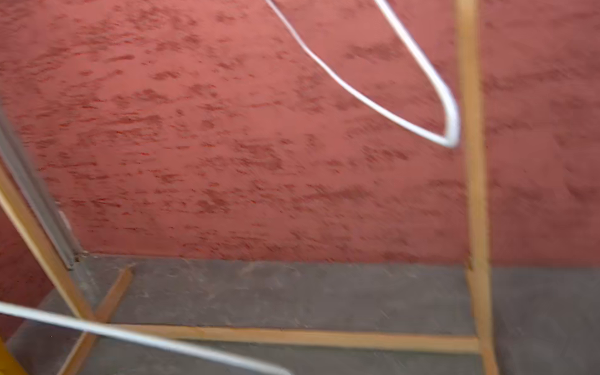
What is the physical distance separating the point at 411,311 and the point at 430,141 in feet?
0.713

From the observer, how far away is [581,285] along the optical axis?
59.8cm

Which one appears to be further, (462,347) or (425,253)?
(425,253)

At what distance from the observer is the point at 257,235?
75.1 cm

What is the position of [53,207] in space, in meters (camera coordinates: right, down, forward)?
(-0.561, 0.041, 0.865)

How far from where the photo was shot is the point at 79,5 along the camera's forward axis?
58.3 cm

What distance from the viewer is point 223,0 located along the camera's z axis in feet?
1.742

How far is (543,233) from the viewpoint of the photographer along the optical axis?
60.9cm

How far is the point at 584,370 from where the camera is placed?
50.9cm

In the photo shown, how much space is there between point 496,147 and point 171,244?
1.948ft

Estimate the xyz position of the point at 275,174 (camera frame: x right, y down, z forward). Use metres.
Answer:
(-0.044, -0.019, 0.664)

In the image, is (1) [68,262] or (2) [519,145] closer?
(2) [519,145]

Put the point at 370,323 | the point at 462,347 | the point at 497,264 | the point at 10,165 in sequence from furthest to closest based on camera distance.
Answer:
the point at 10,165
the point at 497,264
the point at 370,323
the point at 462,347

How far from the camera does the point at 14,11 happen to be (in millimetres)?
617

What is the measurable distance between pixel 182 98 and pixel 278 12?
0.202 metres

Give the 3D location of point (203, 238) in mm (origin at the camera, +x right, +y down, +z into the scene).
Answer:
(-192, 91, 794)

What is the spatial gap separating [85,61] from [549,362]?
0.738m

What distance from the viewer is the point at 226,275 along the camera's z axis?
0.742 meters

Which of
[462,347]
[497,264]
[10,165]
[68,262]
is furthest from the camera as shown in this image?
[68,262]

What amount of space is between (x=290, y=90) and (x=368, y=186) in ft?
0.567

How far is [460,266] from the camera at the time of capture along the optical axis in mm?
660

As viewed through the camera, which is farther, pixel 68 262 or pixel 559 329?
pixel 68 262

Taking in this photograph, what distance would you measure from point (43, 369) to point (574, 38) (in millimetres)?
841
